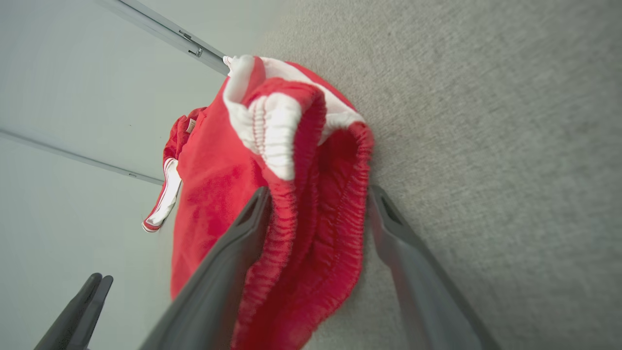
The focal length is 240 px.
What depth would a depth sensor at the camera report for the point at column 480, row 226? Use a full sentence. The point at column 480, row 226 sits 7.2 centimetres from the camera.
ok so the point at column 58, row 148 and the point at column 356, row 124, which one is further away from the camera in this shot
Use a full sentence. Comparing how far the point at column 58, row 148 and the point at column 356, row 124 are from the camera, the farther is the point at column 58, row 148.
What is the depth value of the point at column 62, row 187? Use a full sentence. The distance from the camera to the point at column 62, row 187 is 110.1 centimetres.
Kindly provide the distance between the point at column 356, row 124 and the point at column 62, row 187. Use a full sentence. The 3D distance between the point at column 356, row 124 and the point at column 62, row 187 comes to 157.1 centimetres.
